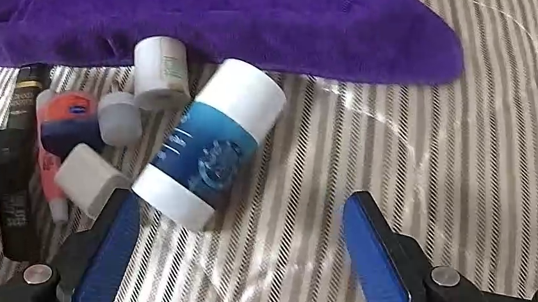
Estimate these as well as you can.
Q: Say which is nearer to the lens: the purple towel or the clutter at (232, 115). Tell me briefly.
A: The clutter, by the look of it.
Q: How far should the jaws open to grab the clutter at (232, 115)? In meters, please. Tell me briefly.
A: Roughly 0.032 m.
Q: Can u tell how long the clutter at (232, 115) is
In meters, please. Tell me briefly.
A: Maybe 0.074 m.
